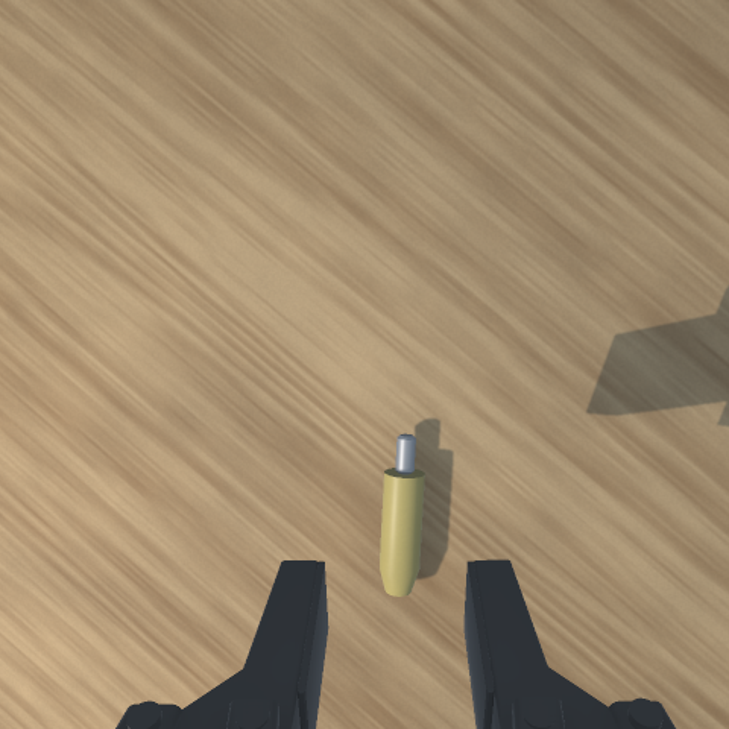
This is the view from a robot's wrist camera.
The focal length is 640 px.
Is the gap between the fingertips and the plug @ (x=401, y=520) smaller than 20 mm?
No

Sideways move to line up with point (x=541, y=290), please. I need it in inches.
right 1.6

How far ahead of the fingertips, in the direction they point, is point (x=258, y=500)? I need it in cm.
6.7

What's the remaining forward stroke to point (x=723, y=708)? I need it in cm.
3.2

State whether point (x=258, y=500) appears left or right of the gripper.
left

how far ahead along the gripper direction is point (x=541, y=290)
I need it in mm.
77

